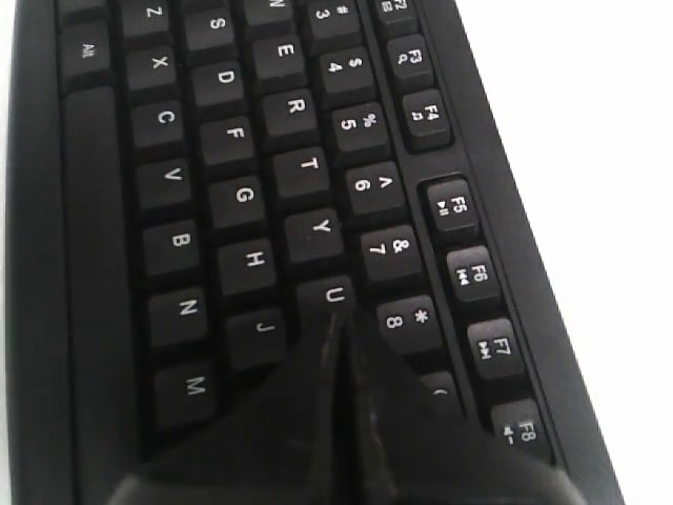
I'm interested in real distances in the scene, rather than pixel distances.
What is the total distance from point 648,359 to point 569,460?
0.045m

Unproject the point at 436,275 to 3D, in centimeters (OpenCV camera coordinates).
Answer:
(2.6, 1.1, 13.5)

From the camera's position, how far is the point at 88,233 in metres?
0.143

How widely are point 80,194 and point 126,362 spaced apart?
0.164 ft

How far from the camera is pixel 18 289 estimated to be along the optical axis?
14.3 cm

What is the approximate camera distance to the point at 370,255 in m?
0.135

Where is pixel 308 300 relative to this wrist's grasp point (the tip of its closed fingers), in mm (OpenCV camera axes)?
(-8, -16, 12)

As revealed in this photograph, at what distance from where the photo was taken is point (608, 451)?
123 millimetres

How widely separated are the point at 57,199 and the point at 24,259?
0.061ft

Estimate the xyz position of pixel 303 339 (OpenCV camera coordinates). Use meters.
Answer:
(-0.006, 0.021, 0.099)

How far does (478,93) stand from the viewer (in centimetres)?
15.2

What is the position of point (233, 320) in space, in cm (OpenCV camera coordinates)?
(-2.6, 2.2, 13.2)

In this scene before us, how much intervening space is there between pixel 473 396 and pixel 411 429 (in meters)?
0.064

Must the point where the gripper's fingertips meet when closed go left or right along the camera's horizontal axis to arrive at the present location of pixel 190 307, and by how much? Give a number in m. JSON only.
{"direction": "left", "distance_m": 0.039}

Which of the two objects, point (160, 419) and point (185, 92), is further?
point (185, 92)

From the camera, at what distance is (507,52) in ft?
0.574

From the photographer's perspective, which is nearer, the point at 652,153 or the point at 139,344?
the point at 139,344

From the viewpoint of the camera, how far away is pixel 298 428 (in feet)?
0.221

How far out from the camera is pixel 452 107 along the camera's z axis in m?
0.150

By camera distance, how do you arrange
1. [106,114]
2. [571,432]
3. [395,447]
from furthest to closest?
[106,114], [571,432], [395,447]

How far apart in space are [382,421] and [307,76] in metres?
0.113

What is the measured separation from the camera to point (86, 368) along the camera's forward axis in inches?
5.19

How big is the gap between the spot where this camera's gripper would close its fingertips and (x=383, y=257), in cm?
3.3

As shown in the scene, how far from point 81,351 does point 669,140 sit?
0.186 metres

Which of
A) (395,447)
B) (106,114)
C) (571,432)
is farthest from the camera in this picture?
(106,114)

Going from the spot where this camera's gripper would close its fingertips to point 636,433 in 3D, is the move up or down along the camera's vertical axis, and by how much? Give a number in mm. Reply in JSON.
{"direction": "down", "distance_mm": 20}
